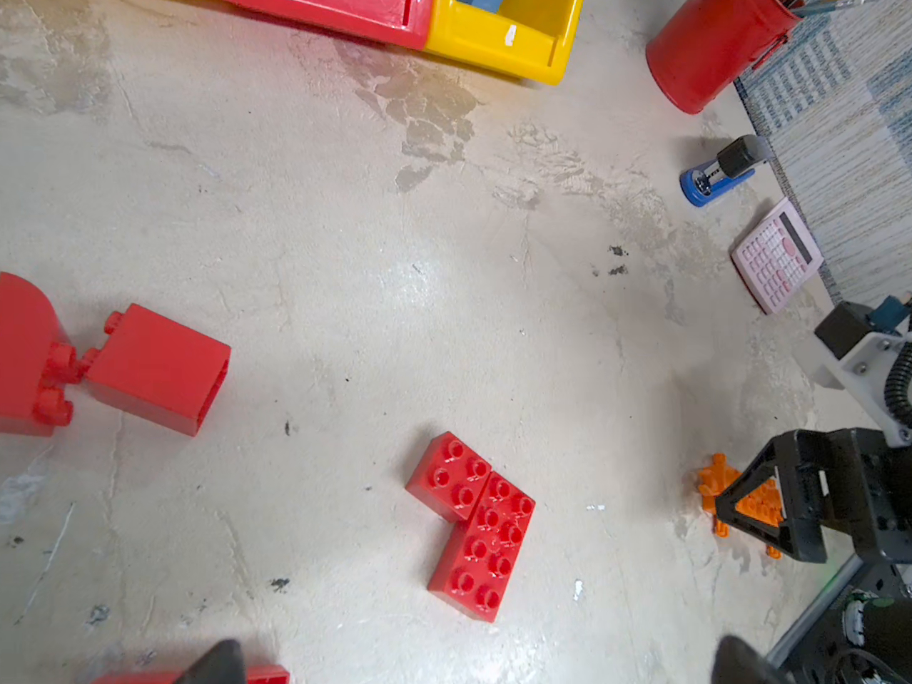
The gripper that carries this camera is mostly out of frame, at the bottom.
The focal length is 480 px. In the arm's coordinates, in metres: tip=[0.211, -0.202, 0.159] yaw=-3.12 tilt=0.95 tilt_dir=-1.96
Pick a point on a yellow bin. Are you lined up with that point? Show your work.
Yellow bin: at (521, 40)
Spot straight below the gripper: (311, 622)
Gap right in the image ≈ 0.096 m
Gap up in the image ≈ 0.354 m
Image right, in the arm's axes = (cos(yaw), sin(yaw)) = (cos(-3.12), sin(-3.12)) = (-1.000, -0.022)
Image up, in the arm's axes = (-sin(yaw), cos(yaw)) = (0.022, -1.000)
Move = gap right × image right + gap up × image up = 0.096 × (-1.000, -0.022) + 0.354 × (0.022, -1.000) = (-0.088, -0.356) m
Goal = tip + move = (0.211, -0.202) + (-0.088, -0.356) = (0.123, -0.558) m
Length of the move = √((-0.088)² + (-0.356)²) = 0.367 m
Lined up (within 0.02 m)? 0.367 ≥ 0.02, so no
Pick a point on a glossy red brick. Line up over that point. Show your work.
Glossy red brick: at (449, 477)
Spot straight below the gripper: (311, 622)
Gap right in the image ≈ 0.054 m
Gap up in the image ≈ 0.061 m
Image right, in the arm's axes = (cos(yaw), sin(yaw)) = (cos(-3.12), sin(-3.12)) = (-1.000, -0.022)
Image up, in the arm's axes = (-sin(yaw), cos(yaw)) = (0.022, -1.000)
Move = gap right × image right + gap up × image up = 0.054 × (-1.000, -0.022) + 0.061 × (0.022, -1.000) = (-0.053, -0.062) m
Goal = tip + move = (0.211, -0.202) + (-0.053, -0.062) = (0.158, -0.264) m
Length of the move = √((-0.053)² + (-0.062)²) = 0.082 m
Already lined up (within 0.02 m)? 0.082 ≥ 0.02, so no
